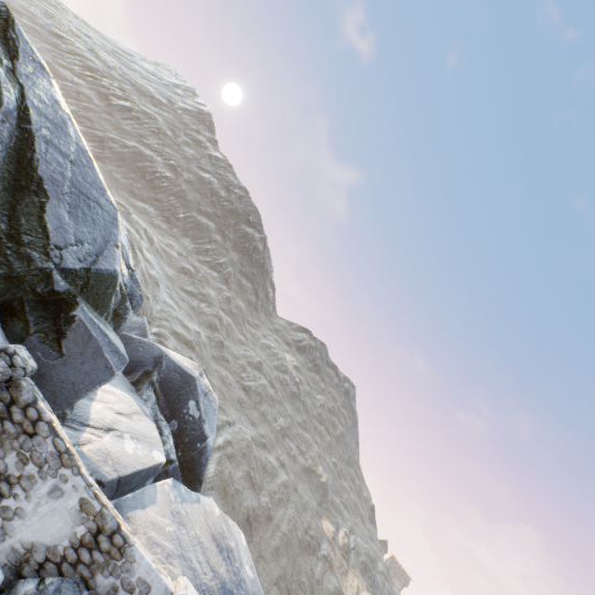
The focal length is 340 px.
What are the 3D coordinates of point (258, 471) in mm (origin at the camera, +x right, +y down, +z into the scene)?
(-4771, 20797, 41015)

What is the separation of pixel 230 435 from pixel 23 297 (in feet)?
113

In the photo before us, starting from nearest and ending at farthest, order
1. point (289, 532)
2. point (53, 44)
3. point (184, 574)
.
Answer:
1. point (184, 574)
2. point (289, 532)
3. point (53, 44)

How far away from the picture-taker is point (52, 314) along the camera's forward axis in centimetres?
944

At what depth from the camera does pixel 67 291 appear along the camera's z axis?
9.44 meters

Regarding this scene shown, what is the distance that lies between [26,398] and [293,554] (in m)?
40.4

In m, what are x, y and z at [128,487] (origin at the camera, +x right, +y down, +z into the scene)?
(-5.21, 5.83, 10.57)

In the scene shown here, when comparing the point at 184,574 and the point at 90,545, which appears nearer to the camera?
the point at 90,545

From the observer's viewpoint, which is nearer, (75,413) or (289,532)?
(75,413)

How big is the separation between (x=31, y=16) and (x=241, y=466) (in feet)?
304

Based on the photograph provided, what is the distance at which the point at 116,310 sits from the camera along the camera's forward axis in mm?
13871

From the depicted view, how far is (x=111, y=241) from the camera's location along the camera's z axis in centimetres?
1180

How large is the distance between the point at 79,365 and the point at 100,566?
4.95m

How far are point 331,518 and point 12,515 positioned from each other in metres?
61.4

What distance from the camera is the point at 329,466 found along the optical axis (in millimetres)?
75064

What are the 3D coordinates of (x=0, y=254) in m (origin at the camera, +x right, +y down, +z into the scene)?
(-7.38, -1.08, 8.39)

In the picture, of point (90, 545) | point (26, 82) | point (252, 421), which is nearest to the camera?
point (90, 545)

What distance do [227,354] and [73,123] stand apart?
4880cm

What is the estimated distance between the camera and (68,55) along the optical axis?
222ft

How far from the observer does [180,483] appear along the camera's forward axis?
42.8ft

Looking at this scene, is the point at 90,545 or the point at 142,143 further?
the point at 142,143

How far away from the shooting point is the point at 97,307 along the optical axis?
39.7 feet

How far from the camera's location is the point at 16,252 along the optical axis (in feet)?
28.3
